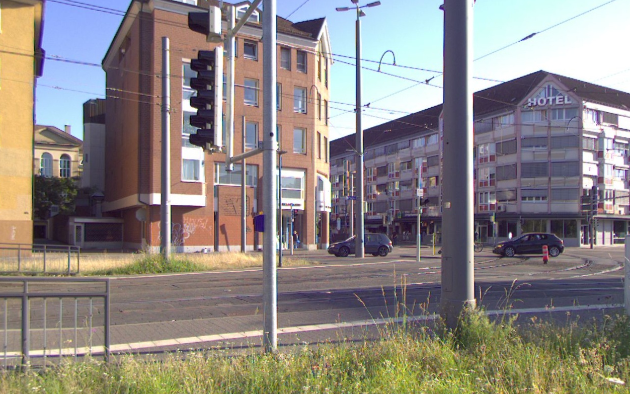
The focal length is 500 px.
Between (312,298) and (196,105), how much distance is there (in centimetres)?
448

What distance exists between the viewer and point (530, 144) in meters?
60.8

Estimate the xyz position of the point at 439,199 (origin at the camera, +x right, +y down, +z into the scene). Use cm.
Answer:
(150, 4, 605)

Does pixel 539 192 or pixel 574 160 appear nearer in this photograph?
pixel 574 160

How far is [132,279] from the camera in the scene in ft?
43.9

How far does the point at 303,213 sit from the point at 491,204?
33293mm

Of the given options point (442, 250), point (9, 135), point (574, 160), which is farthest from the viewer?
point (574, 160)

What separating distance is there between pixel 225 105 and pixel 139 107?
1167 inches

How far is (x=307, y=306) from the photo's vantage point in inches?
343

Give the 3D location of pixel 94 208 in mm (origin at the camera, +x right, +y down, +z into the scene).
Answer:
(-21764, 1076, 48159)

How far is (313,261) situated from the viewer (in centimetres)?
2077

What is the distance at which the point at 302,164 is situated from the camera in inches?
1621

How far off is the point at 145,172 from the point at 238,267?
19551 millimetres

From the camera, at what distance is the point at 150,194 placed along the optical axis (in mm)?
33492

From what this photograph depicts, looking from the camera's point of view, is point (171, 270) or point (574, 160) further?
point (574, 160)

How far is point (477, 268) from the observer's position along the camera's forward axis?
57.9 ft

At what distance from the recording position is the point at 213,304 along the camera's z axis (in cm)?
917

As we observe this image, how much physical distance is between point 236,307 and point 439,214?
4.43 m

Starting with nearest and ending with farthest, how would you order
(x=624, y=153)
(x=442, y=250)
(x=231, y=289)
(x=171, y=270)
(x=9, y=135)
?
1. (x=442, y=250)
2. (x=231, y=289)
3. (x=171, y=270)
4. (x=9, y=135)
5. (x=624, y=153)

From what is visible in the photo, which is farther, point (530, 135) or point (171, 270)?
point (530, 135)

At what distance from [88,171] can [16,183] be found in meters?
47.0

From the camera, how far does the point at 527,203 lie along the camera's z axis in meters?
60.4

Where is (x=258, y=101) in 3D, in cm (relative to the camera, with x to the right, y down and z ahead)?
(-66, -105, 575)
